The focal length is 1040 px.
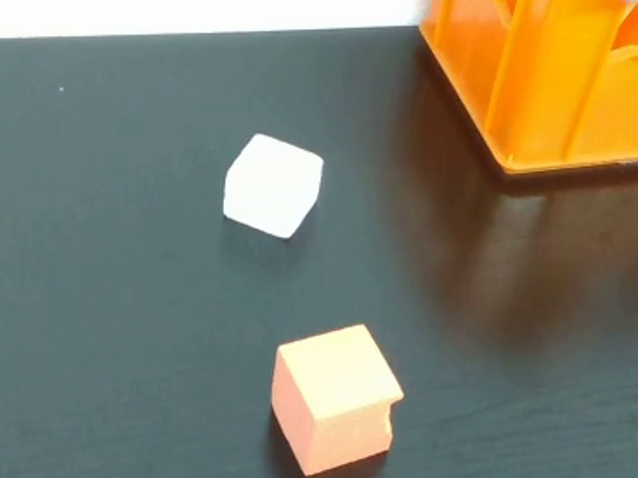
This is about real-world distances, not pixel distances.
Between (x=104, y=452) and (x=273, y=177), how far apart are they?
0.16 m

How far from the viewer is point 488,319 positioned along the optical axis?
19.15 inches

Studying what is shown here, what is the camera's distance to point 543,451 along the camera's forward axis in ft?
1.42

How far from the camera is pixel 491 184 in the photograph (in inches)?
22.10

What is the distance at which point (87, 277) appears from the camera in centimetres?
48.3

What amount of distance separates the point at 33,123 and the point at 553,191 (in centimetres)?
27.9

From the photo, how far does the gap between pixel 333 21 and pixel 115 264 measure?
0.25 meters

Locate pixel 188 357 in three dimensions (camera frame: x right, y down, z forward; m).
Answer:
(-0.056, 0.051, 0.454)

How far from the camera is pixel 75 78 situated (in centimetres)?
59.6

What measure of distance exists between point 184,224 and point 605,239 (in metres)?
0.21

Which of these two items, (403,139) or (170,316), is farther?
(403,139)

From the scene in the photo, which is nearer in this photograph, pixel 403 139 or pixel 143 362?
pixel 143 362

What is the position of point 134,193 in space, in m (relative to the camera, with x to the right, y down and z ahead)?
(-0.092, -0.023, 0.530)

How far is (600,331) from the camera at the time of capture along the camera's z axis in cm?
48.7

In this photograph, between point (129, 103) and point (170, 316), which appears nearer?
point (170, 316)

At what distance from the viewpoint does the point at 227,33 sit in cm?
64.6

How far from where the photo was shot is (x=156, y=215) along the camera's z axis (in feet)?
1.70

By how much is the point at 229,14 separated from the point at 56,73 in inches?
4.39

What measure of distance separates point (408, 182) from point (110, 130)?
161 mm

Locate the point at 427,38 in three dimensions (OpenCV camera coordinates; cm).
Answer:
(6.8, -12.6, 65.6)

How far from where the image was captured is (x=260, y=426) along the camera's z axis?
430mm
